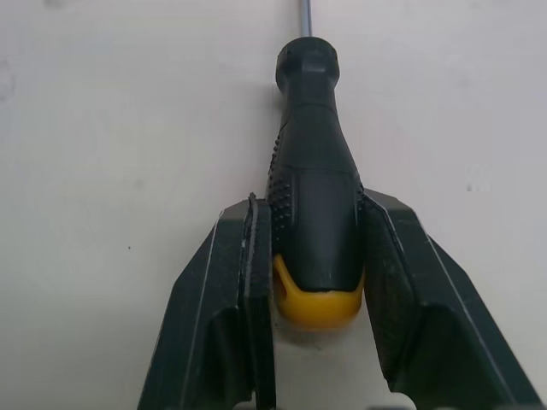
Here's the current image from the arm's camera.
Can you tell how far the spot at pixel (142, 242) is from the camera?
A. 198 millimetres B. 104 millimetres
B
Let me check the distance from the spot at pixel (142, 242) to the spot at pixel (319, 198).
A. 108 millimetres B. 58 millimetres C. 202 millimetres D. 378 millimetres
B
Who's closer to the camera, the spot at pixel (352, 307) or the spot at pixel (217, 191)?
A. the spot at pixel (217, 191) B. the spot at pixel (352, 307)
B
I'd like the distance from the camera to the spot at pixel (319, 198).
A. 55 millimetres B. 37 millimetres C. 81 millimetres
C
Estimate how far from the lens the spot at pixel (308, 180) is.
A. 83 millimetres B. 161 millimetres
A
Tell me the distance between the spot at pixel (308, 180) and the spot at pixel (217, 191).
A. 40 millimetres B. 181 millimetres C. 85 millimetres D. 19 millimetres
A
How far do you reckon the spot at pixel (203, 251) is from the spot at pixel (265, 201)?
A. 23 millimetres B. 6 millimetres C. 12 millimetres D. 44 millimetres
A
